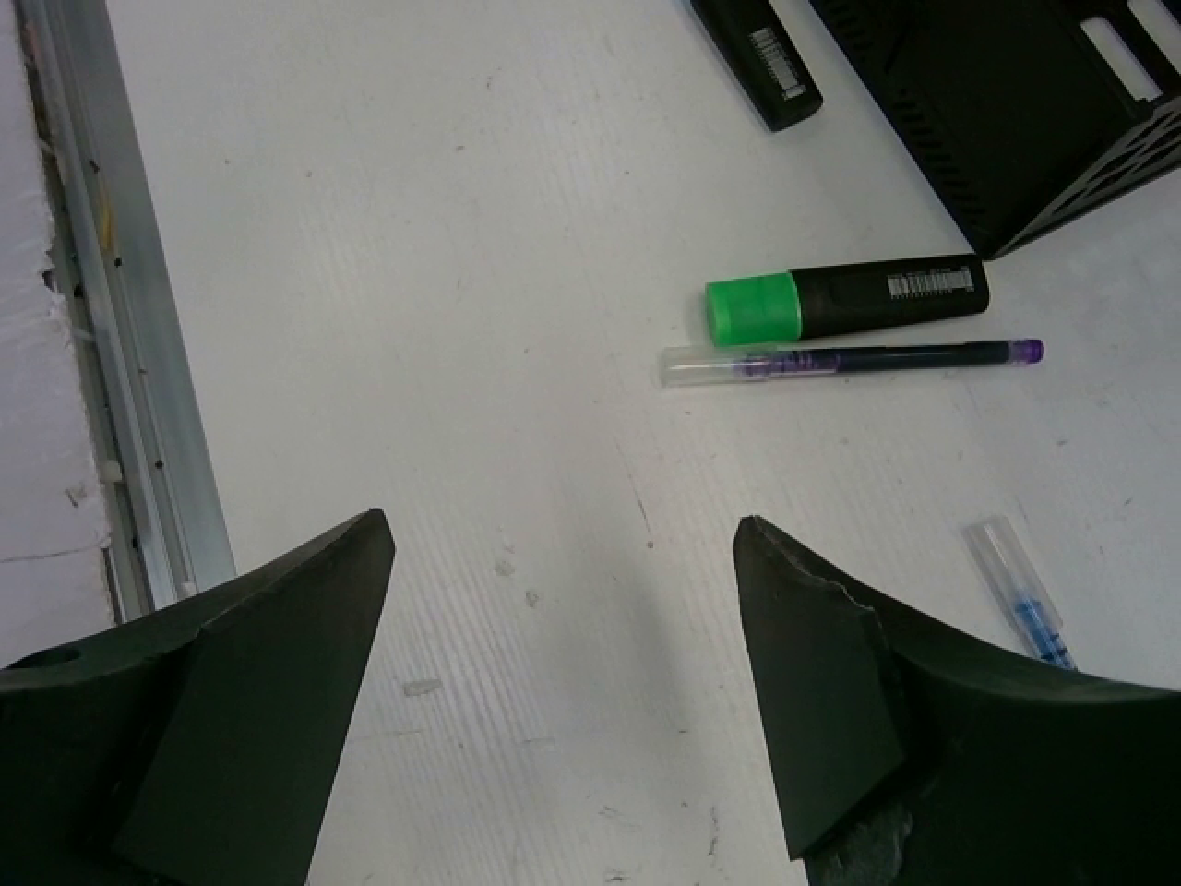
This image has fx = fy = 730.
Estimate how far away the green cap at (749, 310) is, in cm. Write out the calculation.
Real size ≈ 3.4 cm
Opposite edges: (707, 314), (799, 306)
Size in the image = √((799 - 707)² + (314 - 306)²) = 92 px
Distance = focal length · real size / size in the image = 730 · 3.4 / 92 = 27.0 cm
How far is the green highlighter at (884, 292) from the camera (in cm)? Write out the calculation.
Real size ≈ 10.6 cm
Opposite edges: (707, 317), (985, 279)
Size in the image = √((985 - 707)² + (317 - 279)²) = 281 px
Distance = focal length · real size / size in the image = 730 · 10.6 / 281 = 27.5 cm
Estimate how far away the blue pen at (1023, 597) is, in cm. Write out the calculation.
Real size ≈ 1.6 cm
Opposite edges: (1005, 607), (1044, 586)
Size in the image = √((1044 - 1005)² + (607 - 586)²) = 44 px
Distance = focal length · real size / size in the image = 730 · 1.6 / 44 = 26.5 cm
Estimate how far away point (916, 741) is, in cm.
6.9
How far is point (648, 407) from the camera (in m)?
0.280
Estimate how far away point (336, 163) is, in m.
0.308
